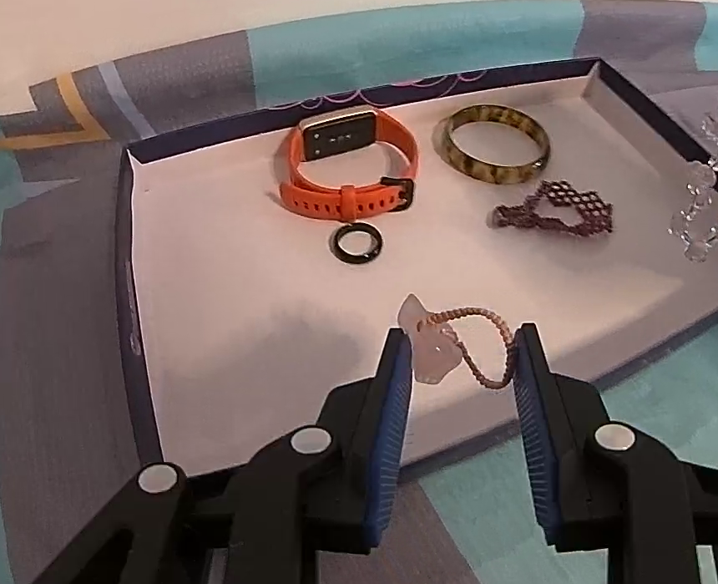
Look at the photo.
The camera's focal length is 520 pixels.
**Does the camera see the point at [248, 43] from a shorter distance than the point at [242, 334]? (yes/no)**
no

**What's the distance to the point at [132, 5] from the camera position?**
That's 249 millimeters.

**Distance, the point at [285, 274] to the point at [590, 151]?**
Straight line: 190 millimeters.

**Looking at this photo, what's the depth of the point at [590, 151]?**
The depth is 272 millimeters.

